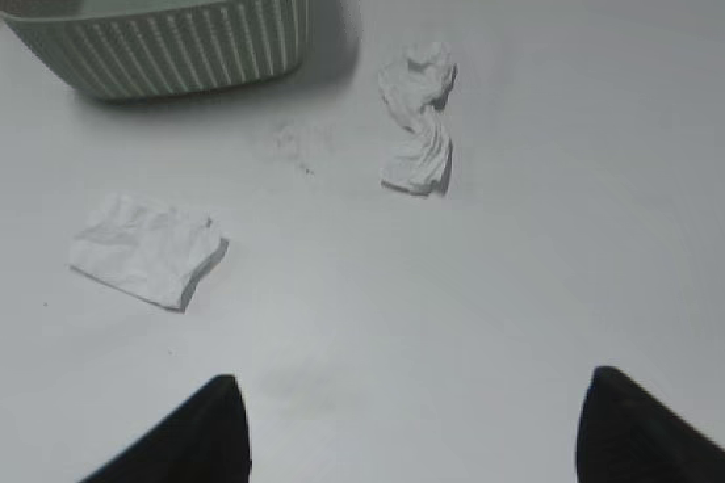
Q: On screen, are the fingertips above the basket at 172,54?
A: no
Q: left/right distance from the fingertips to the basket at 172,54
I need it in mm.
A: left by 154 millimetres
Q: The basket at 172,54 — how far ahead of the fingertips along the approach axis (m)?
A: 0.358 metres
